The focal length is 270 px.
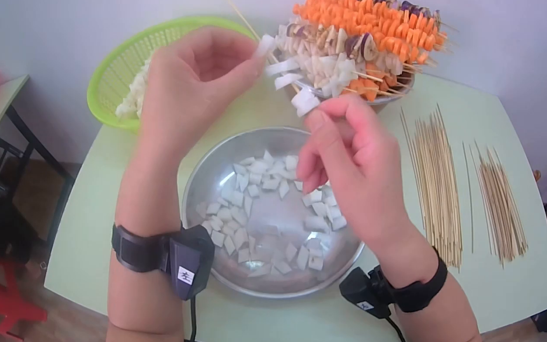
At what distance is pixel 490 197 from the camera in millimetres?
391

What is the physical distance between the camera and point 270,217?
1.219 ft

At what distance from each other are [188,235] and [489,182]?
54.0 cm

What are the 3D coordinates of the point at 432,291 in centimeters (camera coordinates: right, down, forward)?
(15.0, 11.4, 20.1)

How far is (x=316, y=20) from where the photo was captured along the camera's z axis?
35.4 centimetres

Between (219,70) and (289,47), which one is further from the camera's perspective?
(289,47)

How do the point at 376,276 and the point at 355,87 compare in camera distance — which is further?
the point at 355,87

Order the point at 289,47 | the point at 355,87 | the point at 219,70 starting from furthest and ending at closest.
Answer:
the point at 289,47
the point at 355,87
the point at 219,70

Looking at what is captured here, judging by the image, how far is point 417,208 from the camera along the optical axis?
1.274ft

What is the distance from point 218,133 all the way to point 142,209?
0.263m

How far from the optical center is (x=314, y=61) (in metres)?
0.360

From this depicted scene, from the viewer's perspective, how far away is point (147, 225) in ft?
0.629

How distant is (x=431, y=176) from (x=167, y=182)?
418 millimetres

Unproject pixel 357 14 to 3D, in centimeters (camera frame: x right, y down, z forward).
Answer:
(11.9, -22.9, 32.8)

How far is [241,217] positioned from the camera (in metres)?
0.367

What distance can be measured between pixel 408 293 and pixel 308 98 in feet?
0.653

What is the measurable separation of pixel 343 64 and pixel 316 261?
0.254 meters

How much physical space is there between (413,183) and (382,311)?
0.798 feet

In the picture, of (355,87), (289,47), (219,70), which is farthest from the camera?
(289,47)

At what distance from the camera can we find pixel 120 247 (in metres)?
0.193

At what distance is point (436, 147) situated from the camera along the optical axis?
0.445 m

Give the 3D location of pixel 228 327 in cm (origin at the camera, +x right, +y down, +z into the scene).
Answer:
(-6.3, 21.2, 31.7)
